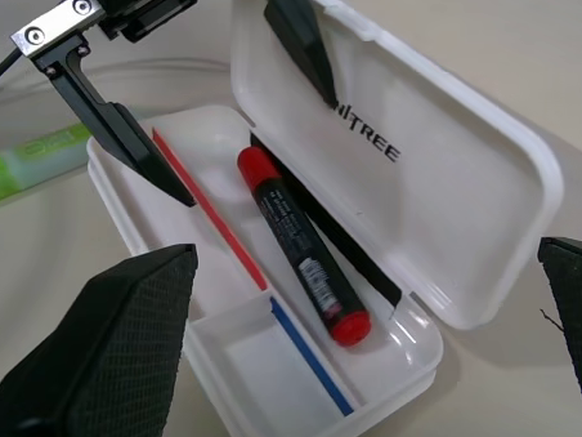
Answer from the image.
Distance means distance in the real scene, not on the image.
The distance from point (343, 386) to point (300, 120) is 0.126 meters.
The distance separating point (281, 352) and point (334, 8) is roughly 0.135 meters.
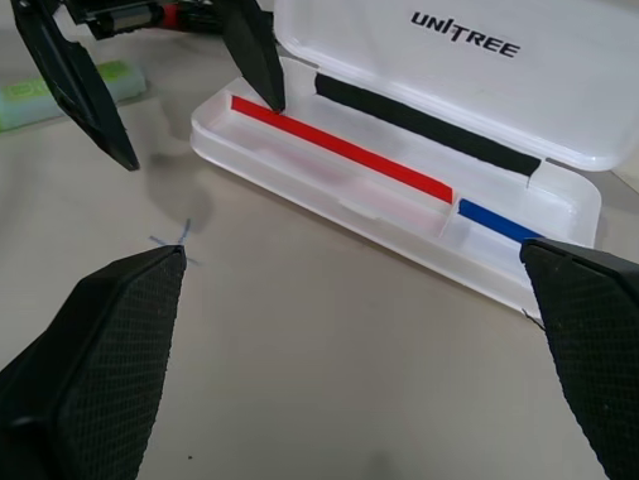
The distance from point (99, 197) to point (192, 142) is 0.050 meters.
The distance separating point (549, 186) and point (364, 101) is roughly 0.108 meters.
